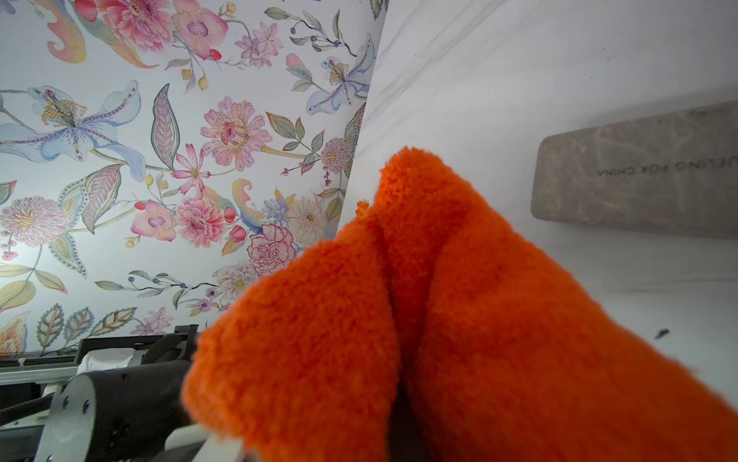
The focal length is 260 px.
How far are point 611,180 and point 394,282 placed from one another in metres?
0.20

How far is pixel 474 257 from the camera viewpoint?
7.1 centimetres

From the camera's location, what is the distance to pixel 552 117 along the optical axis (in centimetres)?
24.4

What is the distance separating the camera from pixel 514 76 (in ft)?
0.94

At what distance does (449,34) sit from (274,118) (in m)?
0.43

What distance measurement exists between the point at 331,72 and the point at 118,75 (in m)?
0.44

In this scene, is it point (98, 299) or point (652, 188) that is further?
point (98, 299)

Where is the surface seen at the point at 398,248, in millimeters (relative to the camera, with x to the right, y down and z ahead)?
(11, 7, 73)

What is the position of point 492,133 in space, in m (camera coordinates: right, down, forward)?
(0.154, -0.096, 0.301)

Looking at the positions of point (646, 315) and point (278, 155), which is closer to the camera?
point (646, 315)

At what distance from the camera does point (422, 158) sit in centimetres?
8.0

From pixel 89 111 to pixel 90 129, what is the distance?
3.3 centimetres

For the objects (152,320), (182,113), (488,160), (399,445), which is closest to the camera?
(399,445)

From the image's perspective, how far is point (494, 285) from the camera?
0.07 metres

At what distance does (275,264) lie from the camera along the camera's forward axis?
2.478 feet

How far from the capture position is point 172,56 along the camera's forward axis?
53.5cm

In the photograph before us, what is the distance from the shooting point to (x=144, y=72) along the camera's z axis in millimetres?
525
